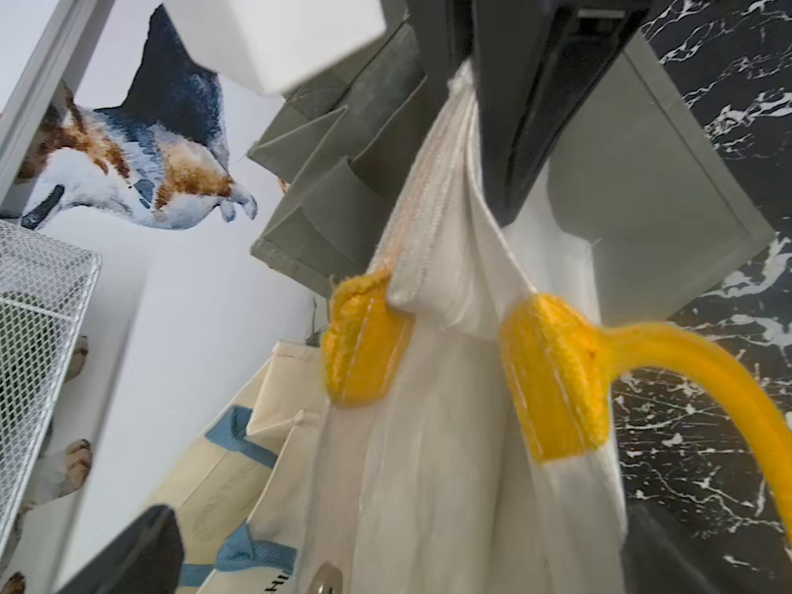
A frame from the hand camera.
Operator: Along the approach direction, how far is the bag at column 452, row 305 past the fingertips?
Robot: 0.060 meters along the approach axis.
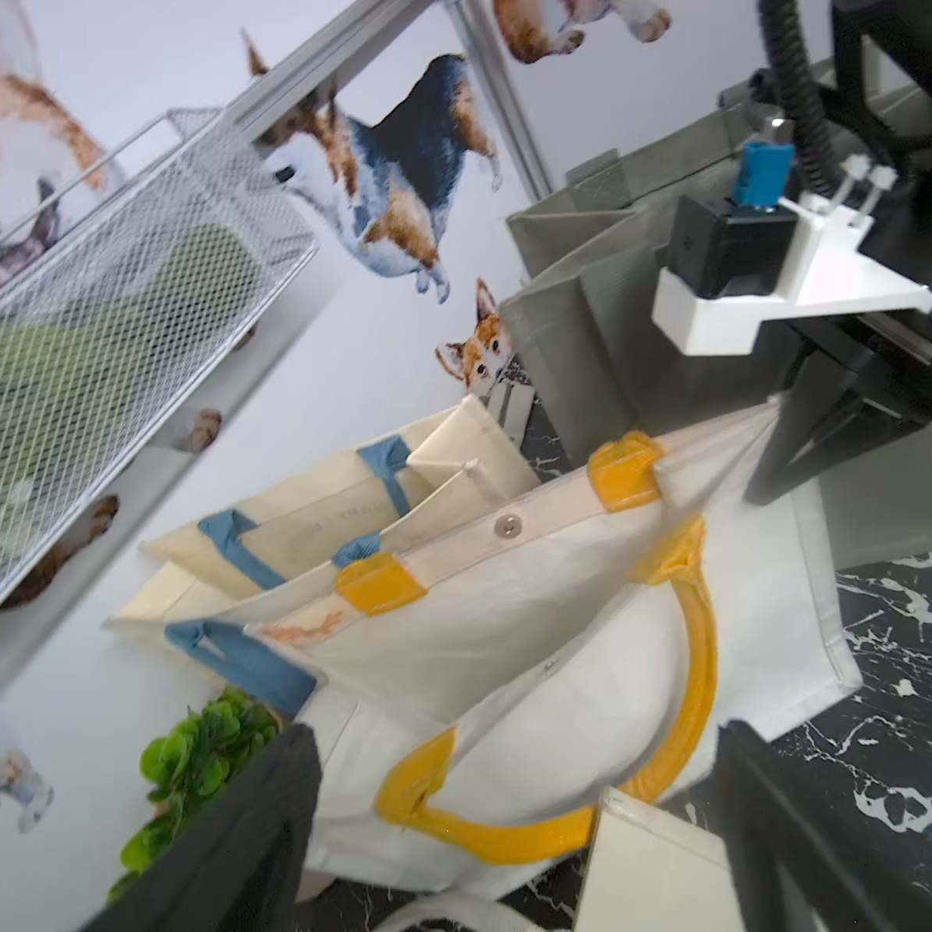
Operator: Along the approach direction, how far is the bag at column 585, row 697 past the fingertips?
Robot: 0.141 meters along the approach axis.
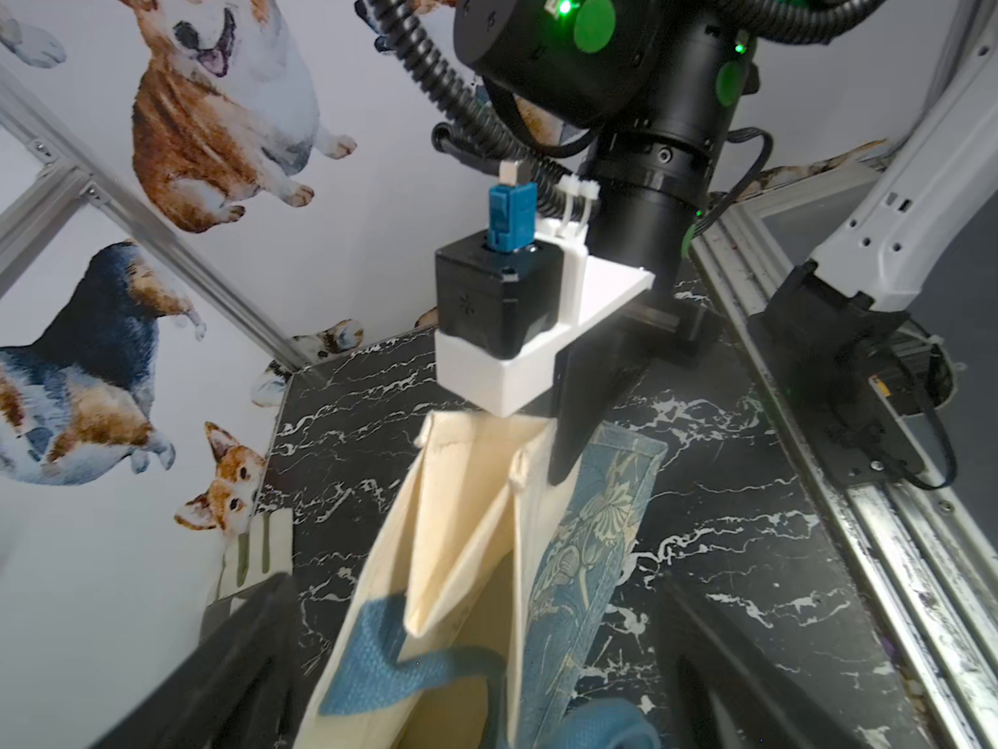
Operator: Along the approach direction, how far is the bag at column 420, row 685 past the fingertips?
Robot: 0.016 meters along the approach axis.
